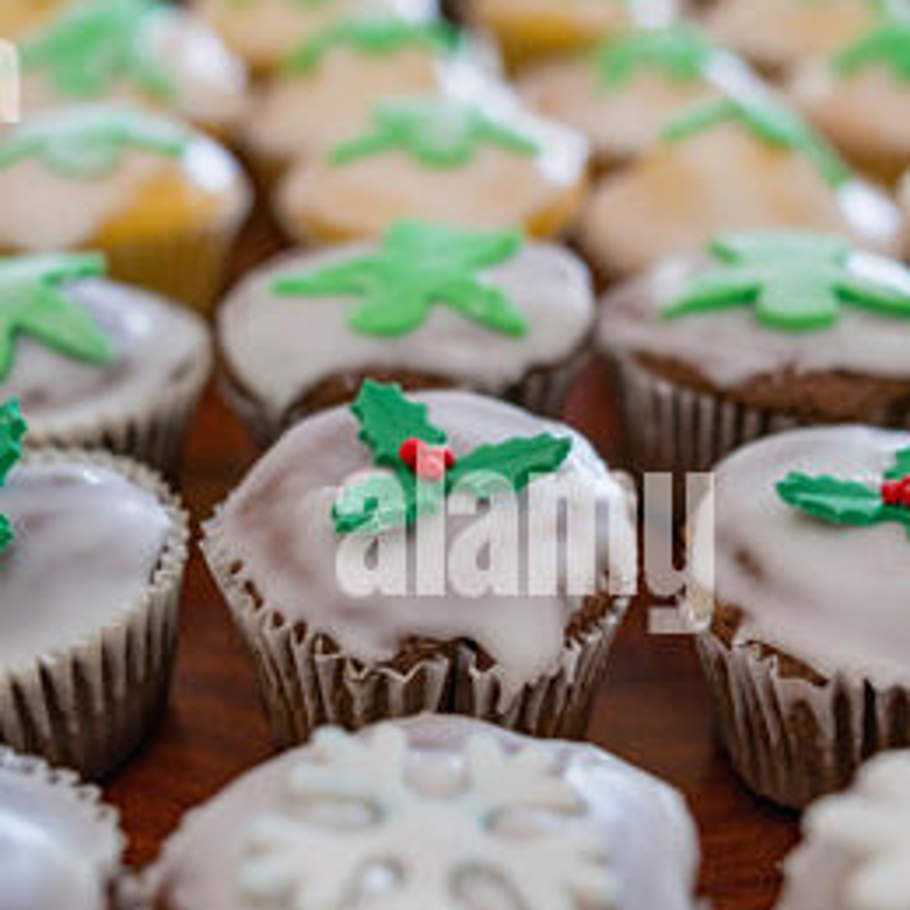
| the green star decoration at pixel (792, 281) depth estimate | 0.470 meters |
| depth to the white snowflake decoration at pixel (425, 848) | 0.321 meters |
